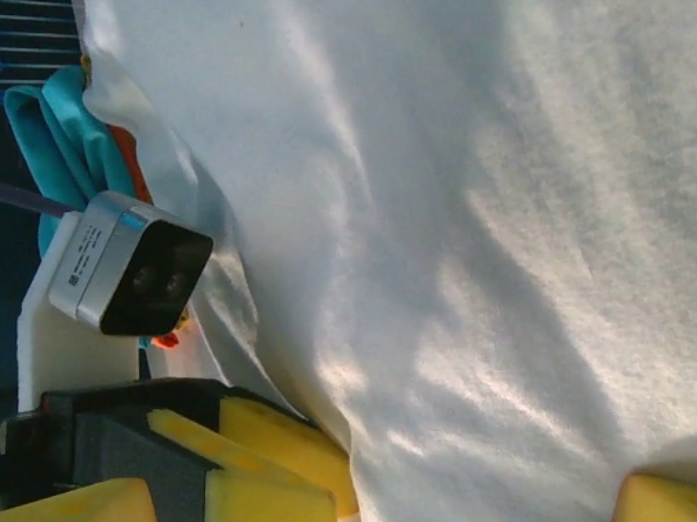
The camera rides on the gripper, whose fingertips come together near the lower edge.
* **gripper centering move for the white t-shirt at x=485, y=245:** 2 centimeters to the right; 3 centimeters up
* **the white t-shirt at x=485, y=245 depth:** 11 centimeters
